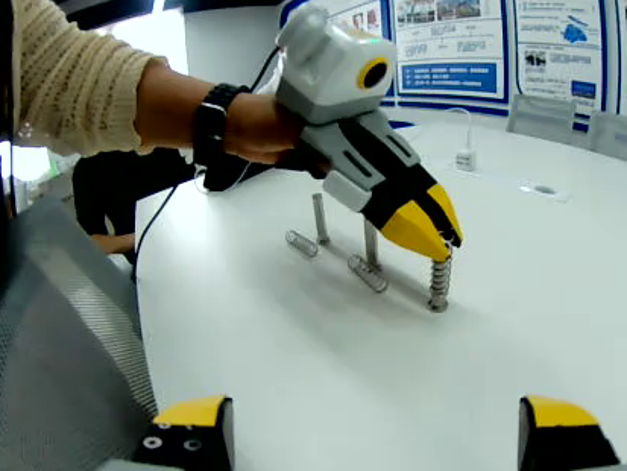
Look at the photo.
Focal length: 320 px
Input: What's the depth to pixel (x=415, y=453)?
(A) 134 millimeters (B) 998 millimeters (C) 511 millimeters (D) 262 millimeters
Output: A
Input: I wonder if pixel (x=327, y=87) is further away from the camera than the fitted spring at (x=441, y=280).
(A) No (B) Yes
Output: A
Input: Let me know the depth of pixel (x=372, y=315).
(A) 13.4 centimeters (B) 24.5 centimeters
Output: B
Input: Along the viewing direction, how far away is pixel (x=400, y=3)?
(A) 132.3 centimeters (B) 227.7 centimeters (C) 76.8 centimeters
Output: B
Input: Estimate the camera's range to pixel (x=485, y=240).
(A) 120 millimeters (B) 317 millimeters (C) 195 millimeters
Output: B
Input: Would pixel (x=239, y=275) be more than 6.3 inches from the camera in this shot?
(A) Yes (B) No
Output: A
